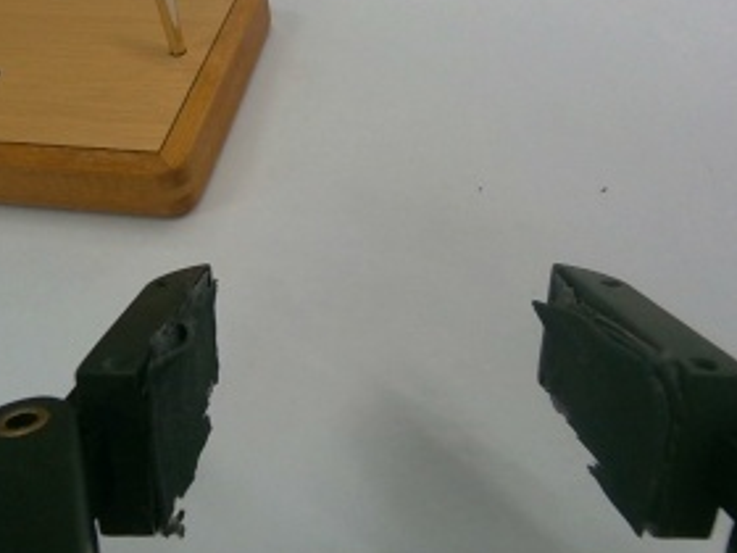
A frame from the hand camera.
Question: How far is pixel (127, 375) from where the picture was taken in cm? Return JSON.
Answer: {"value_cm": 7}

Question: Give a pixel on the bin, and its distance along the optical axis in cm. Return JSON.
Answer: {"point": null, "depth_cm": null}

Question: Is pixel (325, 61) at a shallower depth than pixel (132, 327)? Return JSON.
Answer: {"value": false}

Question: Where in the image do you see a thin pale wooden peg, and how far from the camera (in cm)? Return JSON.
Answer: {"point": [164, 9], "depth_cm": 20}

